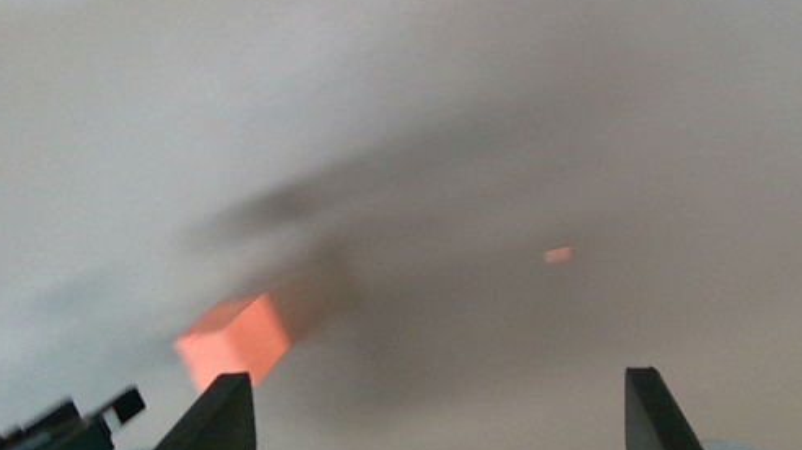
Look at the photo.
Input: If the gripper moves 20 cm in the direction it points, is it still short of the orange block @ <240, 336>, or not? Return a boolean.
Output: True
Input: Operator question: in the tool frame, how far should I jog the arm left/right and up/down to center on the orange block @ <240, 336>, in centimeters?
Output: 19.7 cm to the left; 15.0 cm down
